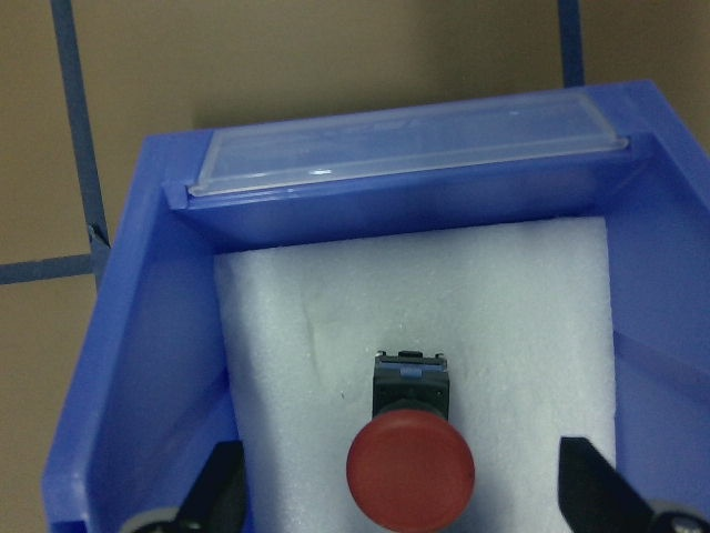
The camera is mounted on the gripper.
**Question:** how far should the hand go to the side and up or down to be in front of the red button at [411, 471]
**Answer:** right by 0.3 centimetres and down by 0.2 centimetres

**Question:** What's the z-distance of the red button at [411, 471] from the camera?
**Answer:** about 15.3 centimetres

